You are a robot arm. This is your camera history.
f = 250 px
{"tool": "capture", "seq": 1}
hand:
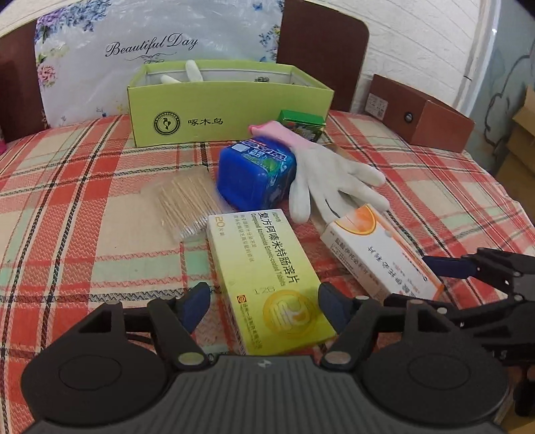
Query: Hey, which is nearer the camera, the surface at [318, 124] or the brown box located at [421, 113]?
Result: The surface at [318, 124]
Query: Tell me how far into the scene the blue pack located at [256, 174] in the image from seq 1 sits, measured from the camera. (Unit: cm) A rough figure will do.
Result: 20 cm
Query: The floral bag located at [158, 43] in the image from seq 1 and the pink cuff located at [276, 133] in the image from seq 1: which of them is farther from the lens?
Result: The floral bag
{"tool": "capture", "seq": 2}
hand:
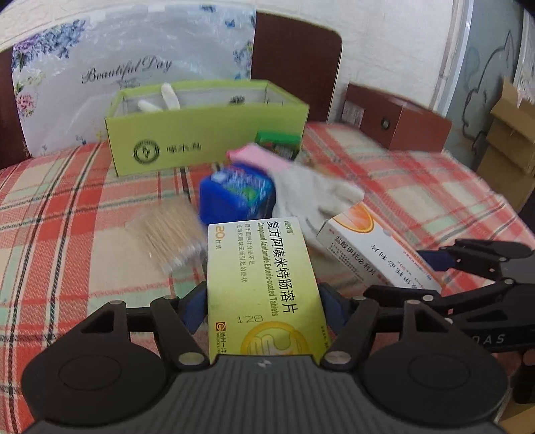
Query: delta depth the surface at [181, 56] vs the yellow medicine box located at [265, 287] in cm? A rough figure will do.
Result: 21 cm
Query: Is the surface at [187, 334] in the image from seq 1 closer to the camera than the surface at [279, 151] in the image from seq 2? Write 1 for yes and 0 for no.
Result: 1
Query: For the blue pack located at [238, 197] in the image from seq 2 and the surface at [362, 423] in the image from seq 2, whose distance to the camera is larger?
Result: The blue pack located at [238, 197] in the image from seq 2
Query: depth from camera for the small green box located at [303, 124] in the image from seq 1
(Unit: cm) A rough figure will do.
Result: 29 cm
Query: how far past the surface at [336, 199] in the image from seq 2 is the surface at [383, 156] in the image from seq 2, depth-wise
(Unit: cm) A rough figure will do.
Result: 18 cm
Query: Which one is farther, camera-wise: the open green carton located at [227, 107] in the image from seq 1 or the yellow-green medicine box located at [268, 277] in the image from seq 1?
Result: The open green carton
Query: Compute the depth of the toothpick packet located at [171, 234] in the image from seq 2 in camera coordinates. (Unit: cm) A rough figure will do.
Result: 23 cm
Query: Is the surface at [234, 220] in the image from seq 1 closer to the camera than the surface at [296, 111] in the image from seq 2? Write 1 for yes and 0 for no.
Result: 1
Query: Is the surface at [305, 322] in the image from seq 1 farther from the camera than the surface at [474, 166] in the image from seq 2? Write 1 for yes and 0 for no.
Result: 0
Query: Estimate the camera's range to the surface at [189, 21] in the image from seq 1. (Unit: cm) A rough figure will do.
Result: 31 cm
